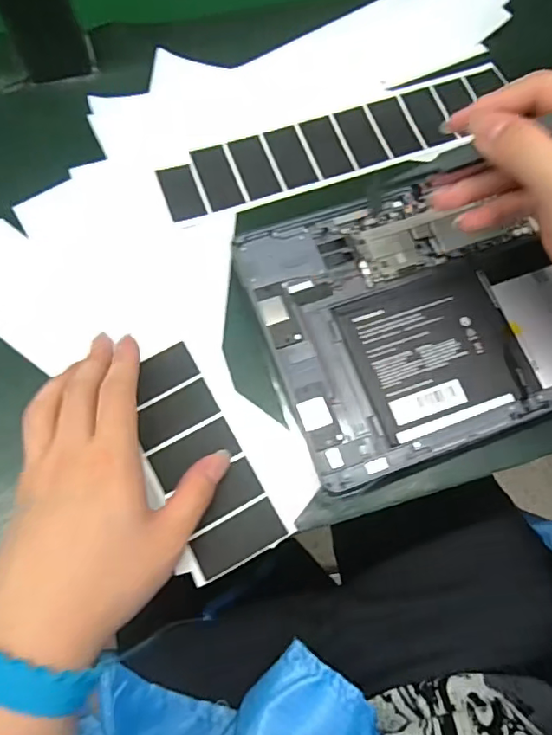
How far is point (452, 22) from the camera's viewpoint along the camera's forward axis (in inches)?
16.60

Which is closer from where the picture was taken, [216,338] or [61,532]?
[61,532]

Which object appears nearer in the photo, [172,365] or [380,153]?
[172,365]

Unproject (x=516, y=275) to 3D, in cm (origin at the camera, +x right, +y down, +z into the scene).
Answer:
(14.9, -5.7, 33.2)

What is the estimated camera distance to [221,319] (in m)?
0.34

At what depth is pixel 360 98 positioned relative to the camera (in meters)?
0.40

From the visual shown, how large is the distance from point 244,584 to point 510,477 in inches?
30.82

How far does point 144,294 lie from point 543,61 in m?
0.51

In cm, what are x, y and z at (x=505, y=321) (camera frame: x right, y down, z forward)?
(13.9, -2.8, 32.5)

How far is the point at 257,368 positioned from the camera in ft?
1.09

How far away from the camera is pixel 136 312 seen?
34.3cm

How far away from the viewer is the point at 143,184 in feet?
1.21

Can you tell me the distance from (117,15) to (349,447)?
1514 millimetres

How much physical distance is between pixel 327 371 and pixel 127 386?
0.11 metres

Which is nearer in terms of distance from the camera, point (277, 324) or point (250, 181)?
point (277, 324)

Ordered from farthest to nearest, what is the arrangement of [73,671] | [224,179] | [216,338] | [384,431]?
1. [224,179]
2. [216,338]
3. [384,431]
4. [73,671]

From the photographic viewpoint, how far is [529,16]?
21.74 inches

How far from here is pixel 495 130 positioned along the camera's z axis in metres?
0.25

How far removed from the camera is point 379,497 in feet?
1.00

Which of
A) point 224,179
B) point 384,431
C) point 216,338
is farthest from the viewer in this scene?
point 224,179

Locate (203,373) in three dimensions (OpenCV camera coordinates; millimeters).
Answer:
(-43, 4, 329)

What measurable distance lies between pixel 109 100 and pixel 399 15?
231 millimetres
